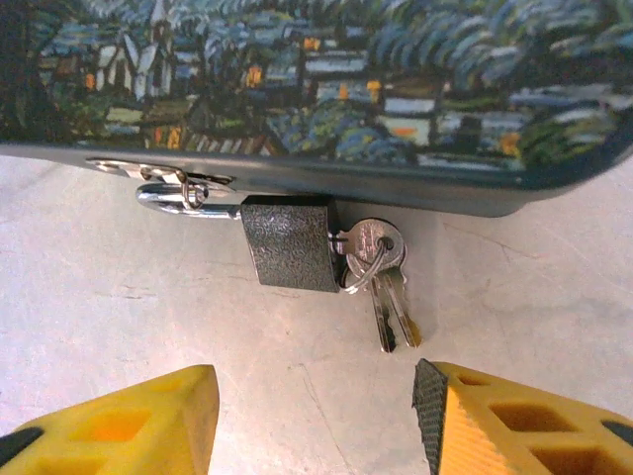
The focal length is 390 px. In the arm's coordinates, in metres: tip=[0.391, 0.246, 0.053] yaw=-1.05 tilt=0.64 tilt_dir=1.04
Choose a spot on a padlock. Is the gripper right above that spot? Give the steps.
Padlock: pixel (289, 230)
Where the gripper would land: (357, 353)
Gap right in the picture ~ -0.010 m
Gap up in the picture ~ 0.038 m
Picture right, in the arm's axes = (cos(yaw), sin(yaw)) = (cos(-1.05), sin(-1.05)) = (0.498, -0.867)
Picture up, in the arm's axes = (-sin(yaw), cos(yaw)) = (0.867, 0.498)
Move = gap right * picture right + gap up * picture up = -0.010 * (0.498, -0.867) + 0.038 * (0.867, 0.498) = (0.028, 0.028) m
Target = tip + move = (0.391, 0.246) + (0.028, 0.028) = (0.419, 0.274) m
Distance to move = sqrt(0.028**2 + 0.028**2) = 0.040 m
Lined up (within 0.02 m)? 0.040 >= 0.02, so no
